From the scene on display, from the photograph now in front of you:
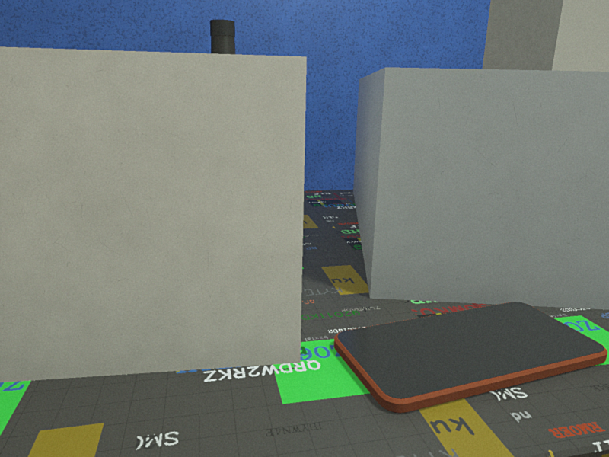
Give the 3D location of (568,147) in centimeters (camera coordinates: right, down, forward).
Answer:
(18.2, -5.6, 32.1)

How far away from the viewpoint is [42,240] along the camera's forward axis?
233 mm

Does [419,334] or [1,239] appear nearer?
[1,239]

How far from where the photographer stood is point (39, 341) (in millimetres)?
248

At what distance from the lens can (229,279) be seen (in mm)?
254

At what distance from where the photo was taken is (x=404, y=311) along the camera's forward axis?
343mm

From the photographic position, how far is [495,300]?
14.04 inches

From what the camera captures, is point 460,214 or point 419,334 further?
point 460,214

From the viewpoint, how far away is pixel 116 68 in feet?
0.708

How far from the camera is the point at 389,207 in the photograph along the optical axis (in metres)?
0.342

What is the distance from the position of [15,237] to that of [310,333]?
17.9 centimetres

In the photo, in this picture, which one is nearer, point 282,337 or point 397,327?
point 282,337

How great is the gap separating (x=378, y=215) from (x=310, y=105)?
2.375 ft

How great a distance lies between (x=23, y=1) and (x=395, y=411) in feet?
3.206

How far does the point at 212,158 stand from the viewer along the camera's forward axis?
0.769 feet

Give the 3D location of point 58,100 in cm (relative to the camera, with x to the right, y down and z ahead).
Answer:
(-11.4, -5.9, 21.6)

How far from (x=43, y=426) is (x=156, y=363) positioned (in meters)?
0.061
